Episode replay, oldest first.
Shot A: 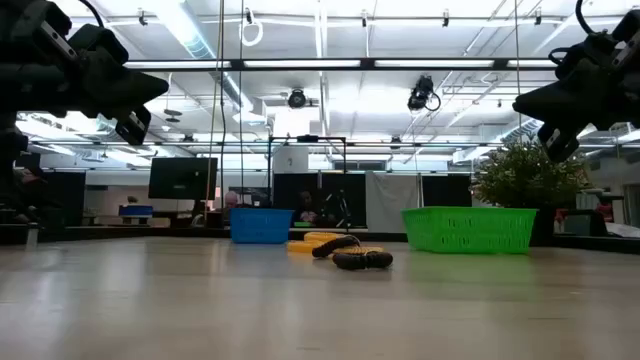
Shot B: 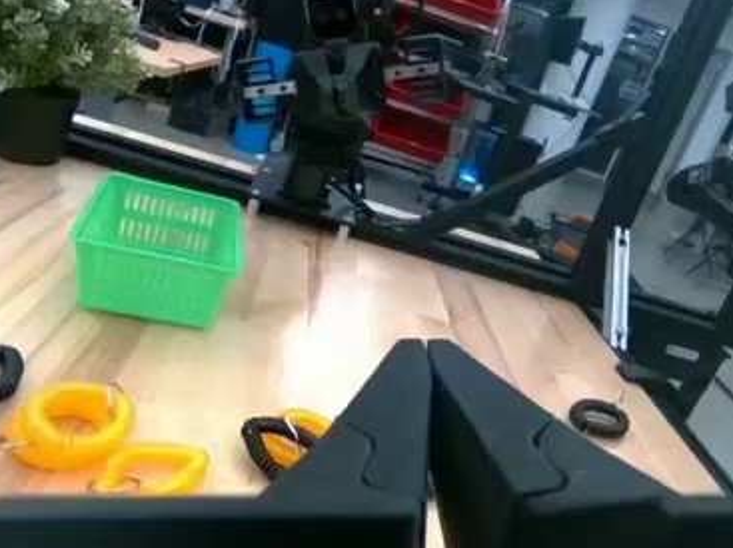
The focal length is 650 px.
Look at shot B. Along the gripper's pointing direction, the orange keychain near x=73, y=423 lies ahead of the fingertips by 19.0 cm.
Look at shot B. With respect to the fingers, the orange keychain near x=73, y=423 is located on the left.
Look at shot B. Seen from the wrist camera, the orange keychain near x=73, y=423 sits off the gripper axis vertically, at 14.0 cm down.
